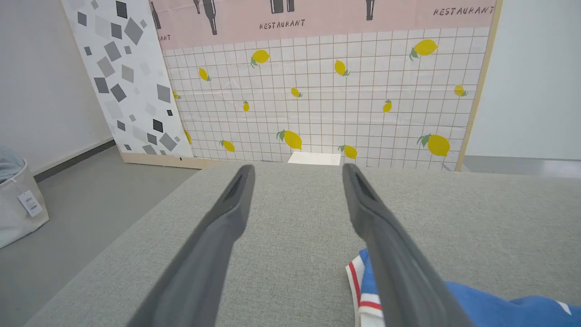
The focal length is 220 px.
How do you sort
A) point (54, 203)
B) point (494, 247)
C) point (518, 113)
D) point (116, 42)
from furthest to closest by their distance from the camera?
point (54, 203) > point (116, 42) > point (518, 113) > point (494, 247)

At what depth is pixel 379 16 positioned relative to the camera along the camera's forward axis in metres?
0.727

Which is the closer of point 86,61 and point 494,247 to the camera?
point 494,247

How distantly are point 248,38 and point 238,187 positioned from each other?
3.027 ft

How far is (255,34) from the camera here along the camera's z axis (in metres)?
0.855

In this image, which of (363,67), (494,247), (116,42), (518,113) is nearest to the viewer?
(494,247)

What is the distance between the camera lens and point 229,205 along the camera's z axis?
8.0 cm

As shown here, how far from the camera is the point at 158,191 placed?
1.142 m

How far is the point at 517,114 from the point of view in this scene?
892 mm

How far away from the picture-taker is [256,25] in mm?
837

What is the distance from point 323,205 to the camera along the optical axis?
34.6 cm

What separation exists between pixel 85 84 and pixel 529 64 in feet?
8.318

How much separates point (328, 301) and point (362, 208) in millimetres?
185

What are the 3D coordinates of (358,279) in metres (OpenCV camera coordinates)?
(0.072, 0.128, 0.225)

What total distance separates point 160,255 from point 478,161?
1.305m

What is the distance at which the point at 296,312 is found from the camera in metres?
0.214

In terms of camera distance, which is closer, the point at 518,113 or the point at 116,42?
the point at 518,113

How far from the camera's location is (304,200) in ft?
1.189

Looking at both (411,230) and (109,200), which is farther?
(109,200)

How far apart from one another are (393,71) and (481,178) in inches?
20.79

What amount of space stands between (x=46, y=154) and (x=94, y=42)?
88.6 centimetres

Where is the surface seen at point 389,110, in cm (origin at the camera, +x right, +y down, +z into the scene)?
(38.9, -17.5, 85.4)

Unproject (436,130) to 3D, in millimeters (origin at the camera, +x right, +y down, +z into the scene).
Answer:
(569, -95, 840)
